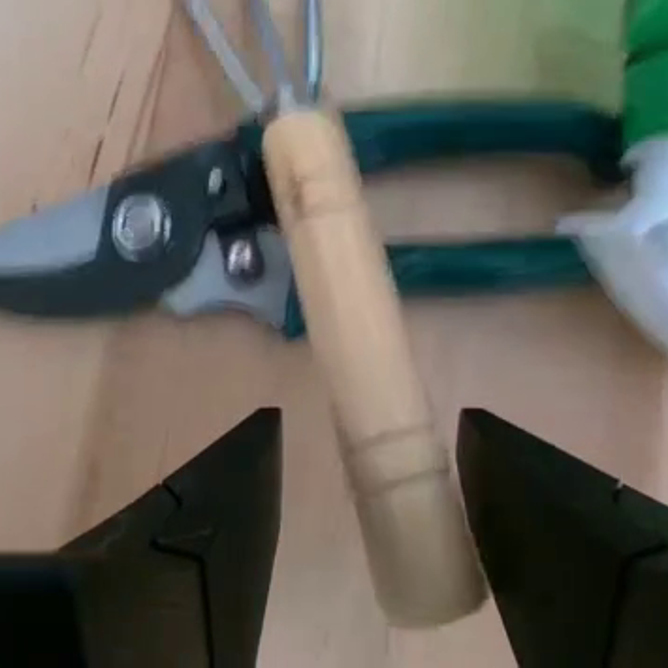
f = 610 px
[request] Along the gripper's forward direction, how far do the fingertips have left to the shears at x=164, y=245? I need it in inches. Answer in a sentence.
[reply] In the pointing direction, the distance still to close between the jaws and the shears at x=164, y=245 is 1.2 in.
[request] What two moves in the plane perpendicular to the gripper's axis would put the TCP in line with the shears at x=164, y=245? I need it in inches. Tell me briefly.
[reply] Move 1.7 in to the left and 1.2 in up.
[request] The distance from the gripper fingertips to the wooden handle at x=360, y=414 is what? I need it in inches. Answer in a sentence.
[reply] The distance separating the wooden handle at x=360, y=414 from the fingertips is 0.6 in.
